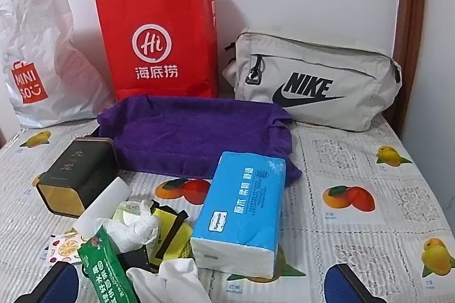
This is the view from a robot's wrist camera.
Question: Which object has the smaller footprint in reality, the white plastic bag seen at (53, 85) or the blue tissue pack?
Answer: The blue tissue pack.

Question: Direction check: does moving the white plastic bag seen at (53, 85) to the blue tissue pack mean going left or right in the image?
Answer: Right.

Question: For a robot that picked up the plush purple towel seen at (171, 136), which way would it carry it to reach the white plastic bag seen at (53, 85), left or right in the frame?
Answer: Left.

